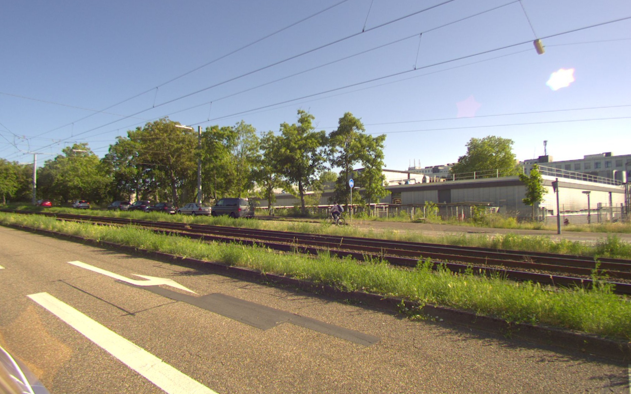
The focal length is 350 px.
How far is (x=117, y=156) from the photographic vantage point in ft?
177

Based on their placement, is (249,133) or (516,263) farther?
(249,133)

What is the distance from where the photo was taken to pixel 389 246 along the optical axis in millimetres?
12542

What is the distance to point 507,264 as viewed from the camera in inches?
352

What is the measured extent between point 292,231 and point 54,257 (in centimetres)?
949

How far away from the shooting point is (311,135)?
35.0 meters

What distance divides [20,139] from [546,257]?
40498 millimetres

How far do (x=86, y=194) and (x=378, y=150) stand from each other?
66.7 m

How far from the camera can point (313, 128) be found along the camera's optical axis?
35.2 metres

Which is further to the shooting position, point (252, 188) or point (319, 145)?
point (252, 188)

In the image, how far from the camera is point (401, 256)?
9.93 meters

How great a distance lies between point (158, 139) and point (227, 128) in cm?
1103

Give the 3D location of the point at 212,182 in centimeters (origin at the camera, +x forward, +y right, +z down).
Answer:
(5354, -1571, -223)

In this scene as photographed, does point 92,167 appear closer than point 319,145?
No

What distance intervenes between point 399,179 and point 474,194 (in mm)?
25209

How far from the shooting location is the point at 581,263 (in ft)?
30.6

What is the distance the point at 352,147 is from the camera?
102ft

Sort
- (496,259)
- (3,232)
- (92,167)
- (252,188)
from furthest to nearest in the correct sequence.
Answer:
(92,167) > (252,188) > (3,232) > (496,259)

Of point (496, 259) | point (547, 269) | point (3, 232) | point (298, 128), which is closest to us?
point (547, 269)

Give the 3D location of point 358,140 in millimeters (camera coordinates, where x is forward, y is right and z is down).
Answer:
(36169, 4385, -5627)

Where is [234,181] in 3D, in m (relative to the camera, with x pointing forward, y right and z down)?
(49.77, -11.50, -2.21)

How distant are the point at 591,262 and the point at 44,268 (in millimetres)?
12955

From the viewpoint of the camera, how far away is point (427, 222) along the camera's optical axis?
1054 inches
